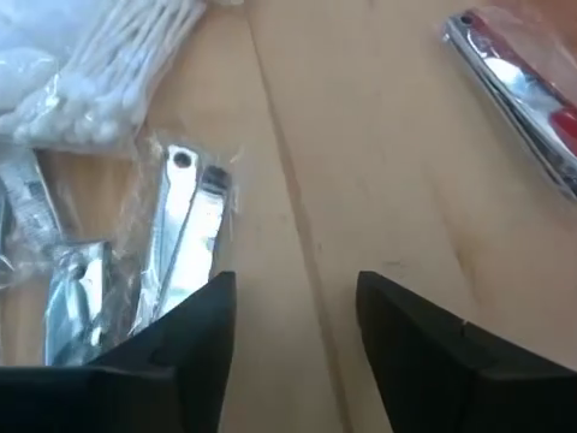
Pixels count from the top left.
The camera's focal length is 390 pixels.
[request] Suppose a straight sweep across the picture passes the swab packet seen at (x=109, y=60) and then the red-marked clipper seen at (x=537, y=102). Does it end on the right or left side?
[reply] right
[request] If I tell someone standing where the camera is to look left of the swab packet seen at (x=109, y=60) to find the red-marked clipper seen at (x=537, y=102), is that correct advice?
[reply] no
